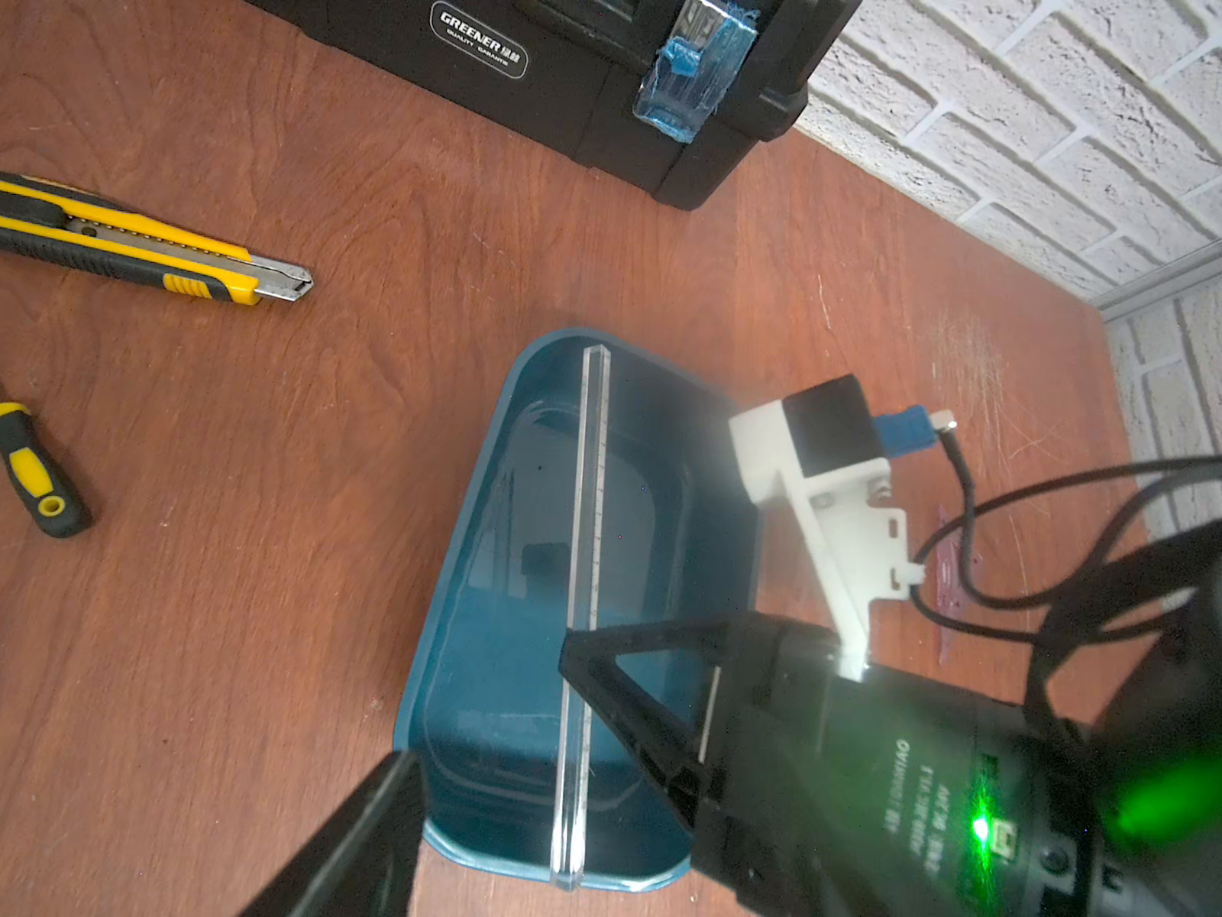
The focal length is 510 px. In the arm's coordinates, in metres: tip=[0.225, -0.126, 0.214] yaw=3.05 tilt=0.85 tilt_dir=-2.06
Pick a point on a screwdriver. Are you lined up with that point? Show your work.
Screwdriver: at (40, 482)
Spot straight below the gripper: (451, 674)
Error right in the picture: about -0.180 m
Error up in the picture: about 0.079 m
Picture right, in the arm's axes = (cos(yaw), sin(yaw)) = (cos(3.05), sin(3.05)) = (-0.996, 0.091)
Picture up, in the arm's axes = (-sin(yaw), cos(yaw)) = (-0.091, -0.996)
Move = error right * picture right + error up * picture up = -0.180 * (-0.996, 0.091) + 0.079 * (-0.091, -0.996) = (0.172, -0.095) m
Target = tip + move = (0.225, -0.126) + (0.172, -0.095) = (0.397, -0.221) m
Distance to move = sqrt(0.172^2 + (-0.095)^2) = 0.196 m
Lined up (within 0.02 m)? 0.196 >= 0.02, so no
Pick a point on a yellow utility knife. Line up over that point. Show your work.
Yellow utility knife: at (34, 218)
Spot straight below the gripper: (451, 674)
Error right in the picture: about -0.207 m
Error up in the picture: about 0.194 m
Picture right, in the arm's axes = (cos(yaw), sin(yaw)) = (cos(3.05), sin(3.05)) = (-0.996, 0.091)
Picture up, in the arm's axes = (-sin(yaw), cos(yaw)) = (-0.091, -0.996)
Move = error right * picture right + error up * picture up = -0.207 * (-0.996, 0.091) + 0.194 * (-0.091, -0.996) = (0.189, -0.212) m
Target = tip + move = (0.225, -0.126) + (0.189, -0.212) = (0.414, -0.338) m
Distance to move = sqrt(0.189^2 + (-0.212)^2) = 0.284 m
Lined up before moving (within 0.02 m)? 0.284 >= 0.02, so no
